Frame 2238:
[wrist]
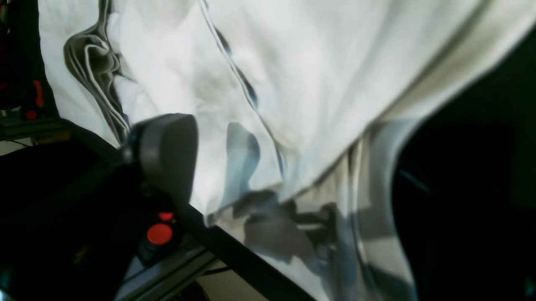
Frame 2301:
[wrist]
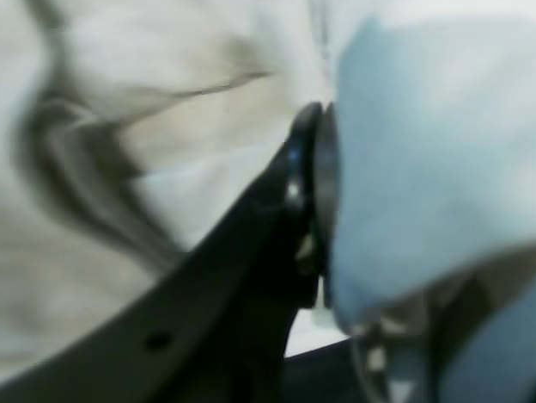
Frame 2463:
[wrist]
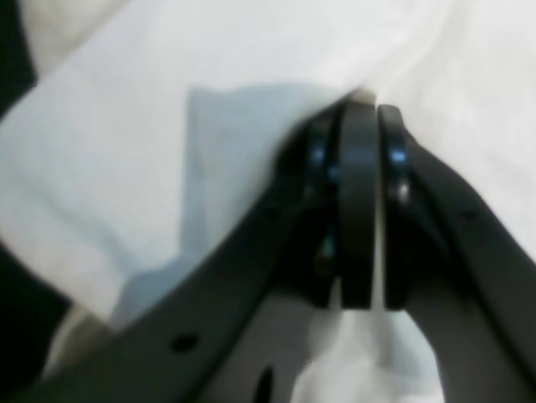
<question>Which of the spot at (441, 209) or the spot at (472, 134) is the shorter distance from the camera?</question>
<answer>The spot at (441, 209).</answer>
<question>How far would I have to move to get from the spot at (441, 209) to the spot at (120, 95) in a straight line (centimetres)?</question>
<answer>Around 9.6 cm.</answer>
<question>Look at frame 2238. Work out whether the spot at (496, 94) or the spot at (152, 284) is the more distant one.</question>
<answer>The spot at (152, 284).</answer>
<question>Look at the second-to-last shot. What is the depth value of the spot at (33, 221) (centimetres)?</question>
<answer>Around 21.6 cm.</answer>
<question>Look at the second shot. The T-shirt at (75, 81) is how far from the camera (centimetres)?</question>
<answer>Around 18.7 cm.</answer>
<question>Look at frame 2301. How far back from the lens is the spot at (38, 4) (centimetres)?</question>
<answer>Around 17.9 cm.</answer>
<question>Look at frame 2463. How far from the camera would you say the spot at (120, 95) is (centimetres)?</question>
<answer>Around 13.9 cm.</answer>
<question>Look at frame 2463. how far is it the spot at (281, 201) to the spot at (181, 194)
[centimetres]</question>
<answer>Around 6.1 cm.</answer>
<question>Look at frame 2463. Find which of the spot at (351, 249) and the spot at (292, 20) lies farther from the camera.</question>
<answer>The spot at (292, 20).</answer>
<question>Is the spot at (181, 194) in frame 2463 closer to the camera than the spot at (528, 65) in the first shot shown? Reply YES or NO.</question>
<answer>NO.</answer>
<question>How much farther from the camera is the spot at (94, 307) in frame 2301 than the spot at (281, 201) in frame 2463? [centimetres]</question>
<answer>13.5 cm.</answer>
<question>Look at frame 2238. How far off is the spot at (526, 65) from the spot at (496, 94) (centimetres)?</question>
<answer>Around 1.9 cm.</answer>
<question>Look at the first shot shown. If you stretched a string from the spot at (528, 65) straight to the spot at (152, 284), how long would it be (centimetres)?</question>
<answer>Around 34.4 cm.</answer>
